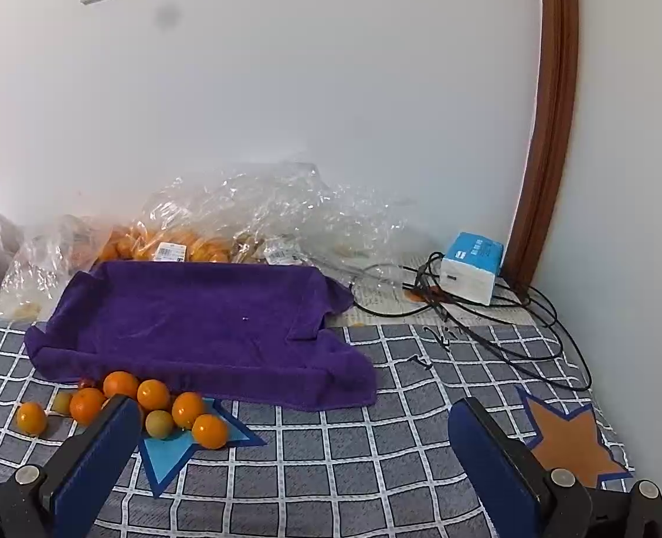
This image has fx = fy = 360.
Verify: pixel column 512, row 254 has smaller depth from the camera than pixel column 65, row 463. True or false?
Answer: false
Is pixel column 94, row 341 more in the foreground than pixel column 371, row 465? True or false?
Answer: false
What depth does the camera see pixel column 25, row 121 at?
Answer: ~18.8 inches
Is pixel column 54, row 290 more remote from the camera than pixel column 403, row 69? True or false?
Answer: false
